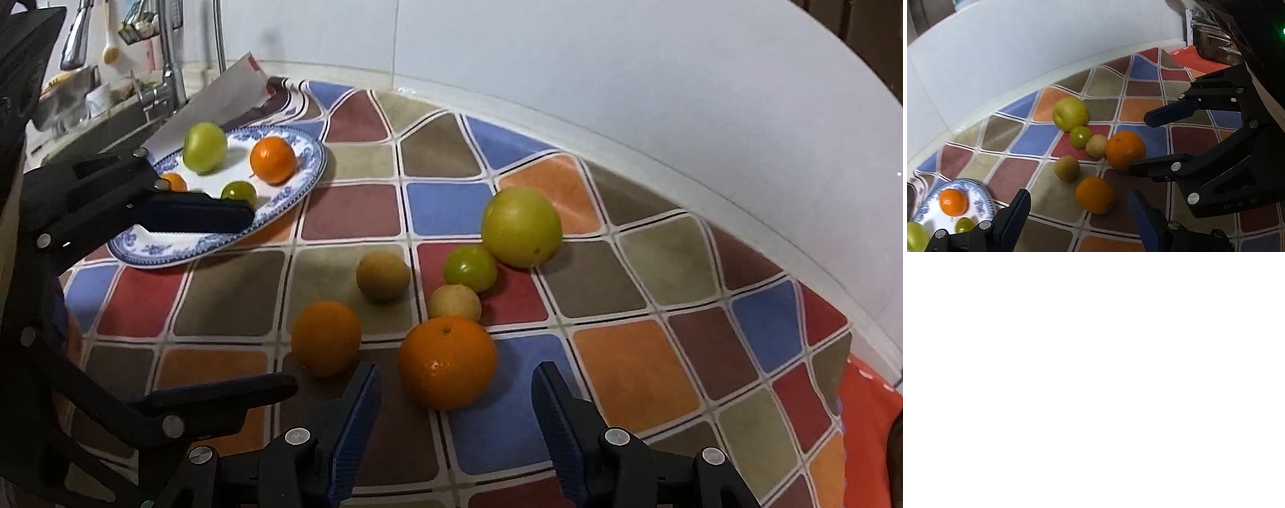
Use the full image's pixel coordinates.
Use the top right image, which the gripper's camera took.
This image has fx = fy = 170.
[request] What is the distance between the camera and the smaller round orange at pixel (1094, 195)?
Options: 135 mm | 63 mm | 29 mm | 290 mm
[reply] 135 mm
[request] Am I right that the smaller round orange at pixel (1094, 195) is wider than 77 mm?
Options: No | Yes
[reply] No
